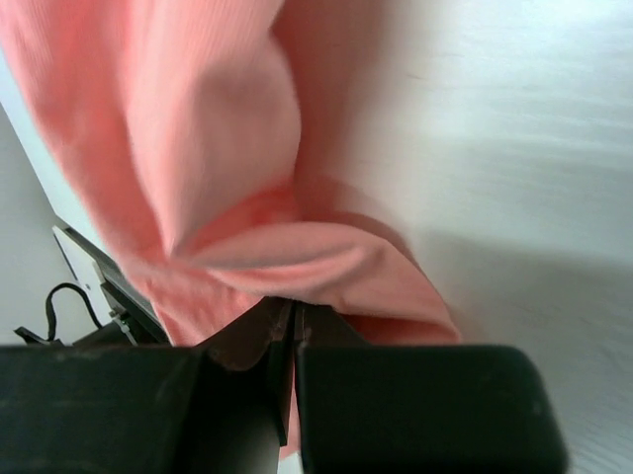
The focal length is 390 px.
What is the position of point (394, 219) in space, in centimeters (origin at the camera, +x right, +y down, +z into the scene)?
(2.1, -0.6, 10.5)

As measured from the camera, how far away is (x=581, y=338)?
83 mm

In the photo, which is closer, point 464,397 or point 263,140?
point 464,397

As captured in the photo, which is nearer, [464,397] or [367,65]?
[464,397]

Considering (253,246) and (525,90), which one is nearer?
(525,90)

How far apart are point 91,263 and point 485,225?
506mm

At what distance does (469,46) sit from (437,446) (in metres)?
0.07

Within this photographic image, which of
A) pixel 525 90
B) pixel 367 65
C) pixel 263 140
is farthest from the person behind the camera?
pixel 263 140

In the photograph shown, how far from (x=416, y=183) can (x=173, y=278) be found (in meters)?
0.09

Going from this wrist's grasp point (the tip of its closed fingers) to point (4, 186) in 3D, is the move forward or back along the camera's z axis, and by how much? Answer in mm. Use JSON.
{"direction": "forward", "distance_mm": 401}

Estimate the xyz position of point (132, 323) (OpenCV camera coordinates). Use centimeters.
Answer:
(-20.4, 8.9, 42.6)

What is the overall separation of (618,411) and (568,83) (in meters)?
0.07

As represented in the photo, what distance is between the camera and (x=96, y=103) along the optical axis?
0.14 m

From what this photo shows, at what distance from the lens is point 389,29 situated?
0.08m

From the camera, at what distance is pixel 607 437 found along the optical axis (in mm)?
89

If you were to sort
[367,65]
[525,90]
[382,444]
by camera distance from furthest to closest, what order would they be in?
[367,65], [525,90], [382,444]

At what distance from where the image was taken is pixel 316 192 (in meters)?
0.12

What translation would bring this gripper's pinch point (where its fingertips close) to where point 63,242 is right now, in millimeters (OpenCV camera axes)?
(-374, -17, 427)

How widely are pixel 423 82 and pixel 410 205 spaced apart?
3.0 centimetres

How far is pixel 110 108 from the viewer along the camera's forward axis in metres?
0.14

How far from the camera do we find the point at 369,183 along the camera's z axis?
10.6 centimetres

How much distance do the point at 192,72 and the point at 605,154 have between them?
3.64 inches

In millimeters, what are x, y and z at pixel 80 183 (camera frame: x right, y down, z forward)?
(-86, -22, 140)

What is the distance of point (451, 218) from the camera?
93 mm

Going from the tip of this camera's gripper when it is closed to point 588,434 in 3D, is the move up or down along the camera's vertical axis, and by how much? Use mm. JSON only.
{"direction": "down", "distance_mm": 30}

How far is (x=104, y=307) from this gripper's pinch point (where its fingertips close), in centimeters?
49.8

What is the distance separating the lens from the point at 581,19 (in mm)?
60
